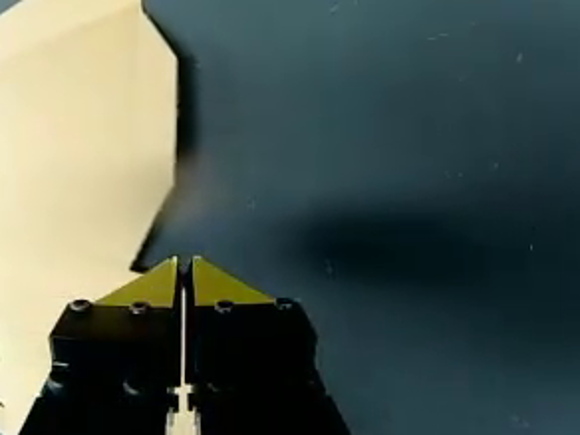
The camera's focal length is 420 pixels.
- Checking: how far is the card at pixel column 70, row 136 from my camera right now? Roughly is fine.
- approximately 219 mm
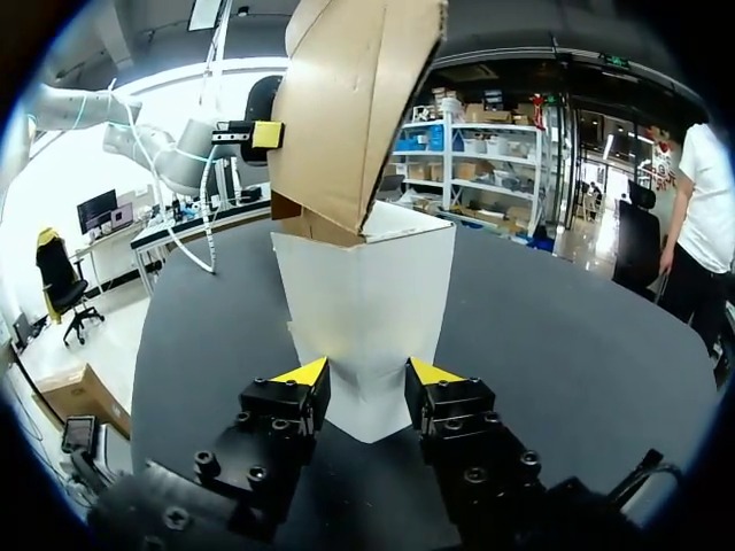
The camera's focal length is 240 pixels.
- Checking: how far is the brown box at pixel column 357, row 103 from my camera right now? Roughly is fine.
- approximately 63 mm
